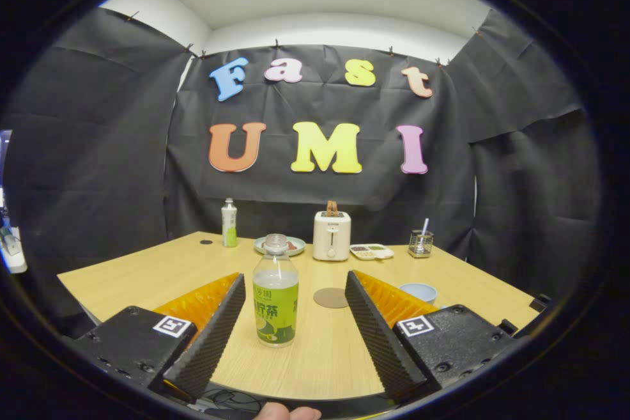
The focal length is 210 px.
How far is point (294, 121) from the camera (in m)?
0.991
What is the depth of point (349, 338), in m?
0.245
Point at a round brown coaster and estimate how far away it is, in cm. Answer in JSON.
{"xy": [330, 297], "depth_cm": 39.7}
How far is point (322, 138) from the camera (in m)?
0.988
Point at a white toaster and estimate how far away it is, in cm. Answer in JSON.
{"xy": [333, 227], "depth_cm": 65.3}
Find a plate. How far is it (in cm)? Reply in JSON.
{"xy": [296, 241], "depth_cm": 82.5}
